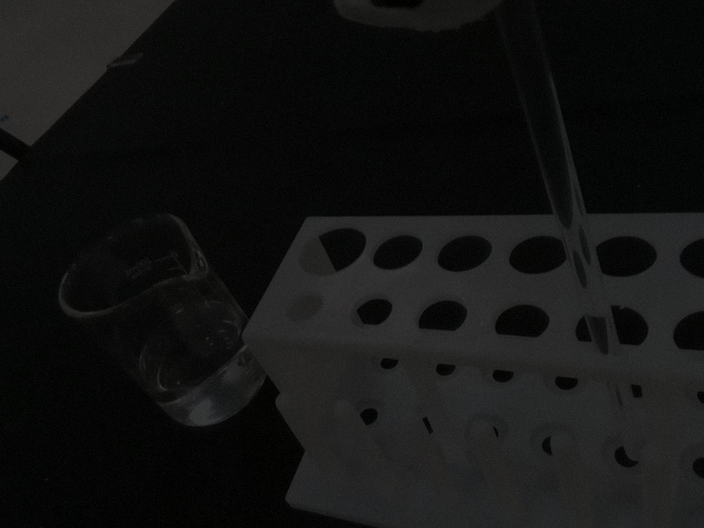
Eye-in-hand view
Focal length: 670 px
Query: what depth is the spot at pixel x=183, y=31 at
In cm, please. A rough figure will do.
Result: 81
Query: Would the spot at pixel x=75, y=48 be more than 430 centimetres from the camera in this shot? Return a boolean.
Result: False
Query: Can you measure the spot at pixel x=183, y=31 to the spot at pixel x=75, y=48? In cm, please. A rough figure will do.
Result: 282
